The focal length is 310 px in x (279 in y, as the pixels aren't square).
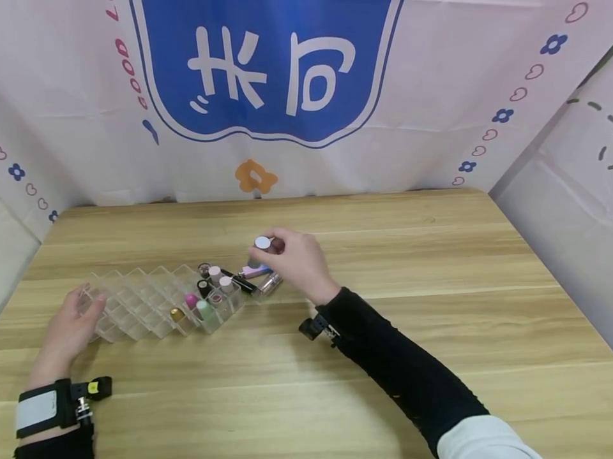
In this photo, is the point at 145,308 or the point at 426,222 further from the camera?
the point at 426,222

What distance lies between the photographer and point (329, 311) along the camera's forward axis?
389 millimetres

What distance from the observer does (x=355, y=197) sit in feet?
2.48

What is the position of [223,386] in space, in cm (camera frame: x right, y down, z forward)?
(-12.3, 26.0, 44.6)

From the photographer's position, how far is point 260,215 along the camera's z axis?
2.252ft

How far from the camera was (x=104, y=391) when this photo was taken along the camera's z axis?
40.7 cm

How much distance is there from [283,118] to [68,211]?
1.794 feet

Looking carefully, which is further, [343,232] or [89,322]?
[343,232]

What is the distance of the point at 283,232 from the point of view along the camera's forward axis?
1.408ft

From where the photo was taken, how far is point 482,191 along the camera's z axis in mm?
787

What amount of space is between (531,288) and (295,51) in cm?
60.6

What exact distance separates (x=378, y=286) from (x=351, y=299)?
201mm

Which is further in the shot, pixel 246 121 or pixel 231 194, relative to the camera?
pixel 231 194

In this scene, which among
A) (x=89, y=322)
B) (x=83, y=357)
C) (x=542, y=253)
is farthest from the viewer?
(x=542, y=253)

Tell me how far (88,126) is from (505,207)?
0.90m

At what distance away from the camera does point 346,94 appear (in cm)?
54.8

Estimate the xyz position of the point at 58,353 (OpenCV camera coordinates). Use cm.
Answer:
(-31.7, 17.7, 36.6)

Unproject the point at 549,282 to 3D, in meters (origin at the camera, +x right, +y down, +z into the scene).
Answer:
(0.447, 0.110, 0.611)

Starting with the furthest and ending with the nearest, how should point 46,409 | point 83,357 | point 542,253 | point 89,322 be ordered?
point 542,253 → point 83,357 → point 89,322 → point 46,409

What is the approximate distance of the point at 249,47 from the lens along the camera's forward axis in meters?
0.41

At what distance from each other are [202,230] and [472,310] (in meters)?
0.54

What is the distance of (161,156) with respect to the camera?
600 mm

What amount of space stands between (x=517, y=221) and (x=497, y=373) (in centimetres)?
39.2
